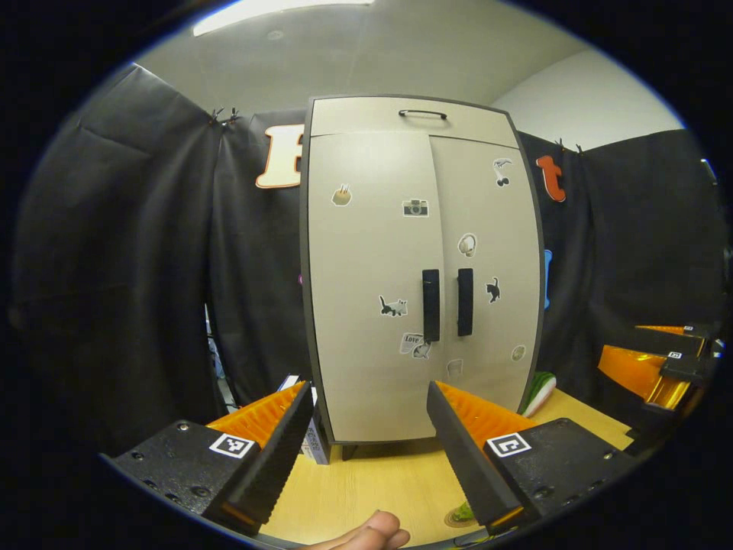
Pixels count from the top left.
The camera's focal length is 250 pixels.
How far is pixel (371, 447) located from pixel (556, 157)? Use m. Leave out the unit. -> 1.602
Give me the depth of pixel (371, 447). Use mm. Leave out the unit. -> 553
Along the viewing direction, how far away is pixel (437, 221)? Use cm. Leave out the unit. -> 41.3
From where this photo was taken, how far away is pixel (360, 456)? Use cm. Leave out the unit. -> 51.2
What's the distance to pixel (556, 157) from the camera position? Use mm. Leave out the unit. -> 818
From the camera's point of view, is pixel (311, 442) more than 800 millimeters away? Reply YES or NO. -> NO
